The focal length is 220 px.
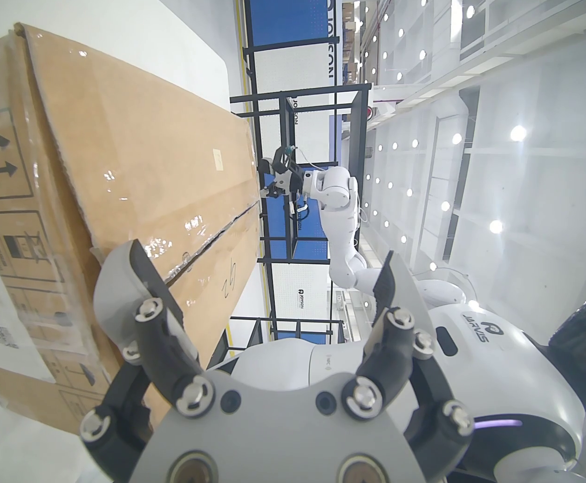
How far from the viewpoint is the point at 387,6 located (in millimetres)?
4349

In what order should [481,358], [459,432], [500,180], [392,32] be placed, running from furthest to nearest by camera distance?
[392,32] > [500,180] > [481,358] > [459,432]

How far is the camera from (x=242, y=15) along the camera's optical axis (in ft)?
7.958

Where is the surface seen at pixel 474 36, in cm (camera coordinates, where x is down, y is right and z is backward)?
(-331.8, 294.9, -340.2)

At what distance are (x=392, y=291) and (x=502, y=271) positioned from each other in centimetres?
507.6

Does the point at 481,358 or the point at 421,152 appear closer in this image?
the point at 481,358

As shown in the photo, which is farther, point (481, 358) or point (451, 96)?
point (451, 96)

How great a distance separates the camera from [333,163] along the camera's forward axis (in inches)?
120.97

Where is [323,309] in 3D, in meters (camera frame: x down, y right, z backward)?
(1.167, 0.528, -3.829)

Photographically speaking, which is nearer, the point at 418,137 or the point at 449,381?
the point at 449,381

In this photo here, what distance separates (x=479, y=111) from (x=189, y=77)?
17.544ft

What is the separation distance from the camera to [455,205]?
4.487m

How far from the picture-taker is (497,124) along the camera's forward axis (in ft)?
12.063

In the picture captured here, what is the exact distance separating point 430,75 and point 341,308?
473.9 cm

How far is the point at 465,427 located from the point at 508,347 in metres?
0.425

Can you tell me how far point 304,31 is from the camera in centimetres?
246.3

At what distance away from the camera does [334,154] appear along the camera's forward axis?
10.087 ft

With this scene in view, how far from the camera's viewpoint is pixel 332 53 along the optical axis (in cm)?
255.7

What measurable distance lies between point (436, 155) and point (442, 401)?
223.42 inches

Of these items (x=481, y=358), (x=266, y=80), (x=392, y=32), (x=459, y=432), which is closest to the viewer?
(x=459, y=432)

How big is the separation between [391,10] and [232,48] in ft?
14.440

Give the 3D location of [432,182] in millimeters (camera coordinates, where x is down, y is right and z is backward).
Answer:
(-1243, 2910, -4755)

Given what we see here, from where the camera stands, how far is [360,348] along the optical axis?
48.4 centimetres
